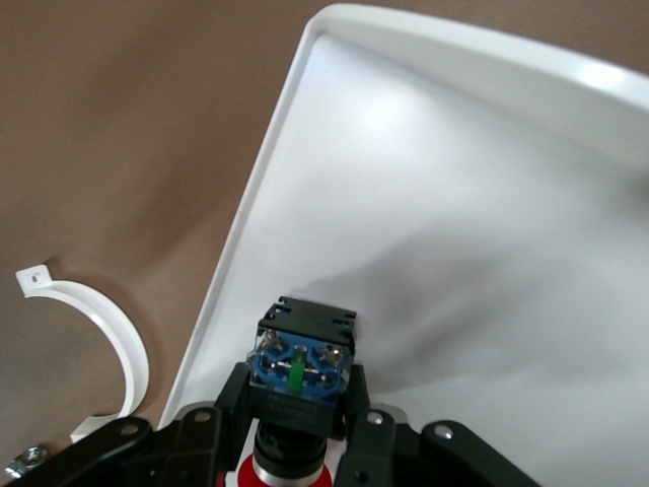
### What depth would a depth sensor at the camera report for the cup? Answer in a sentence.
I can't find the cup in this picture.

### I want to know how far pixel <567, 337> is from the camera. Tell me briefly.
About 153 millimeters.

### Identify whichever of pixel <200, 23> and pixel <562, 469> lies farther from the camera. Tell me briefly.
Pixel <200, 23>.

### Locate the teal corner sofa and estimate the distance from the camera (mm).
I don't see any teal corner sofa in this image.

### Could you estimate how far the button is from the camera? Tell me briefly.
130 millimeters, roughly.

